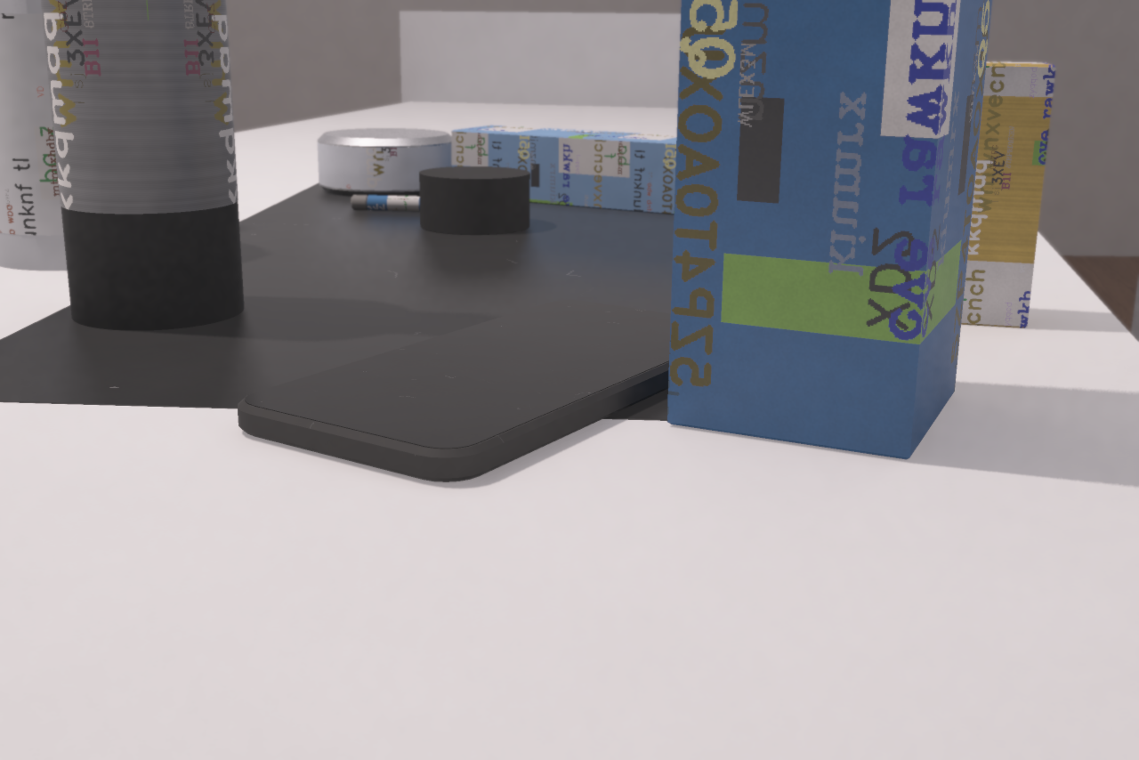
[INFO] the can seen at (380,159) rearward offset from the cap seen at (474,200): 0.124 m
[INFO] front-most of the spot at pixel (526,22), the spot at pixel (679,109): the spot at pixel (679,109)
[INFO] measured depth of the phone seen at (472,392): 0.340 m
